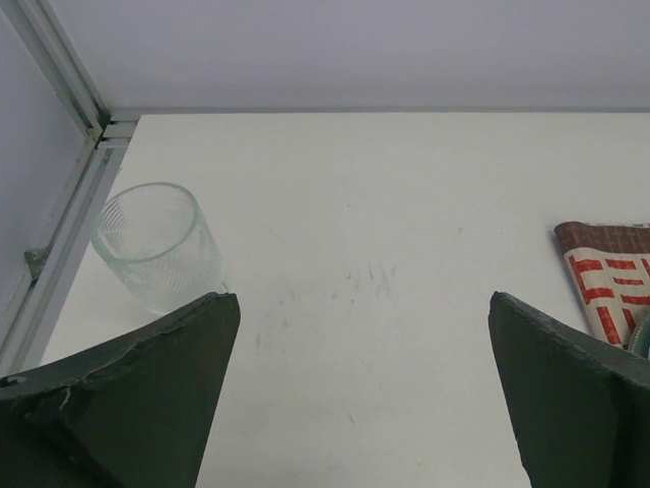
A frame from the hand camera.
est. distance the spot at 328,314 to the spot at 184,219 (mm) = 136
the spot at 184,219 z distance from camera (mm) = 321
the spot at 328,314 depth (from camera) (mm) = 369
